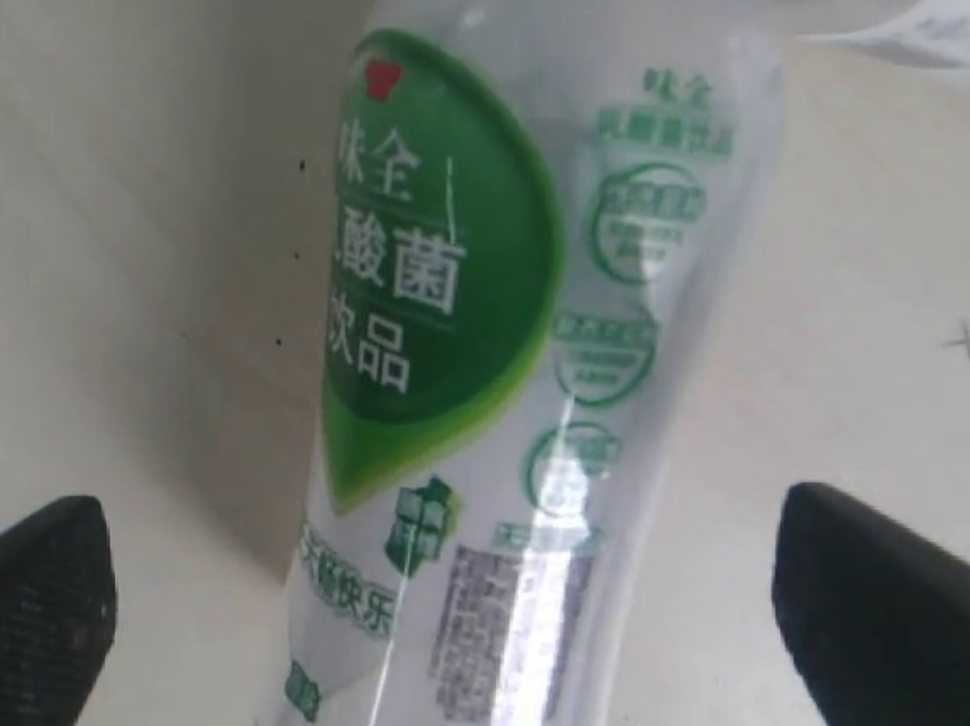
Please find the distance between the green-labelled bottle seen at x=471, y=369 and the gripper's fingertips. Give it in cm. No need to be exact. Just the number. 3
